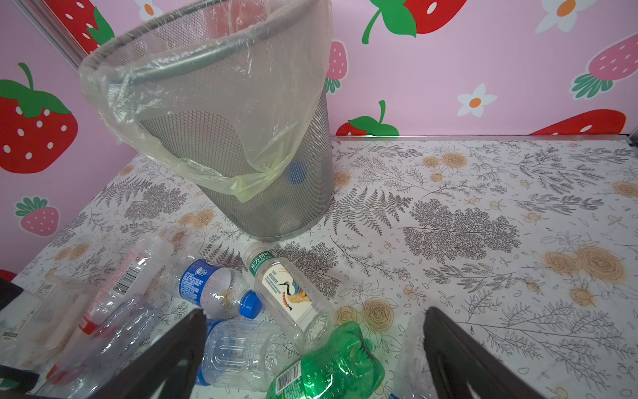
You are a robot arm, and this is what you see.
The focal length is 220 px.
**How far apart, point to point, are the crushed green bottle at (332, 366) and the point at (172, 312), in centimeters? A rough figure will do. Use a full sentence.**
distance from the crushed green bottle at (332, 366) to the point at (172, 312) is roughly 28 centimeters

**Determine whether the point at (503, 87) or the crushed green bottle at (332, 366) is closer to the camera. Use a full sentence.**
Of the point at (503, 87) and the crushed green bottle at (332, 366), the lower depth value goes to the crushed green bottle at (332, 366).

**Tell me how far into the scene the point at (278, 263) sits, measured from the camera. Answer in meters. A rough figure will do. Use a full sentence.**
Relative to the camera, the point at (278, 263) sits at a depth of 0.30 meters.

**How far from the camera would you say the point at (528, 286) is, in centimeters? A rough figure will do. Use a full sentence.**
The depth of the point at (528, 286) is 28 centimeters.

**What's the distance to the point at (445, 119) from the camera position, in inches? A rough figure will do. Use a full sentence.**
In this image, the depth of the point at (445, 119) is roughly 18 inches.

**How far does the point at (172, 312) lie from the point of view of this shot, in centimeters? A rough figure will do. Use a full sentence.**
From the viewpoint of this photo, the point at (172, 312) is 35 centimeters away.

